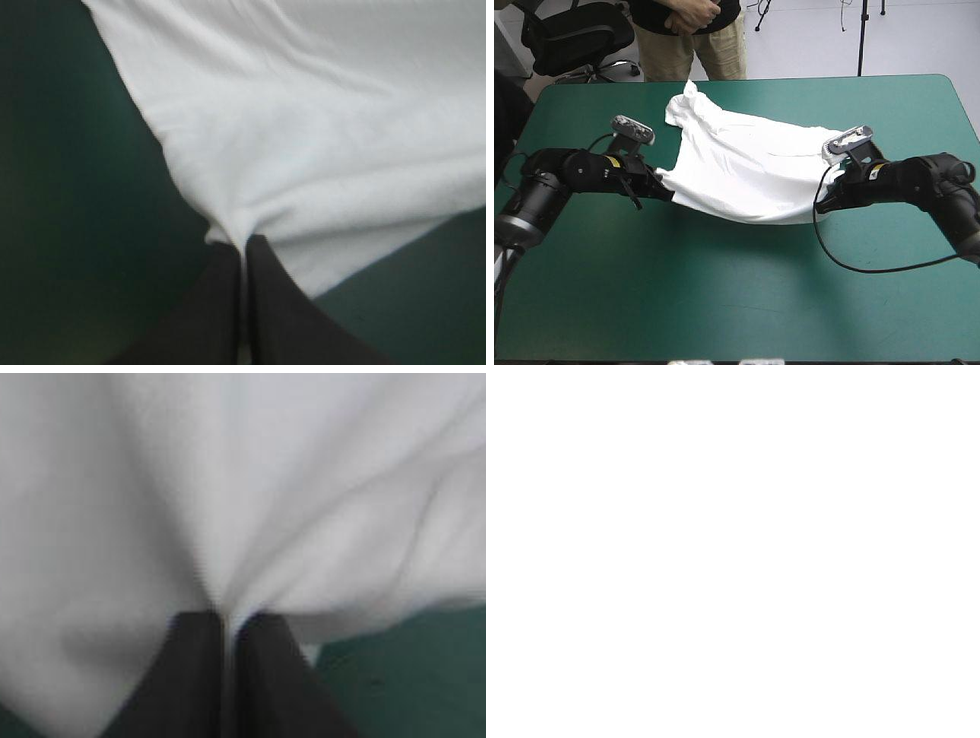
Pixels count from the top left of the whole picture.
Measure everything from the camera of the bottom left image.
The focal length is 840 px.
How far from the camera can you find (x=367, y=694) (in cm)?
28.9

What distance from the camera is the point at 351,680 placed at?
11.38 inches

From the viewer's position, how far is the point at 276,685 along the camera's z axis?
9.8 cm

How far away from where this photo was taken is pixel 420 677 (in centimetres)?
28.9

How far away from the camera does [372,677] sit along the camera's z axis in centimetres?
28.9
